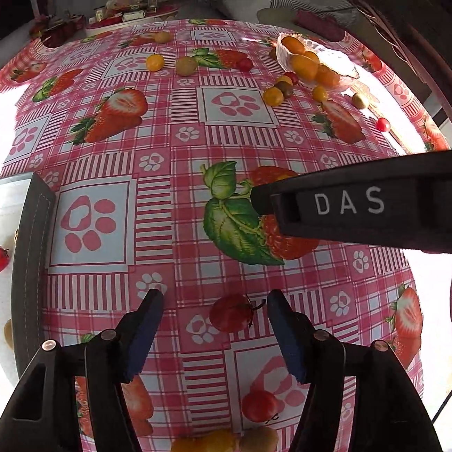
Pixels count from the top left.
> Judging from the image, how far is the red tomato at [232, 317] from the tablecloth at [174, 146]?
approx. 132 mm
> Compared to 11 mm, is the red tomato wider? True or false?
true
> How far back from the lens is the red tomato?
approx. 107 mm
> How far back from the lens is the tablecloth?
approx. 158 mm
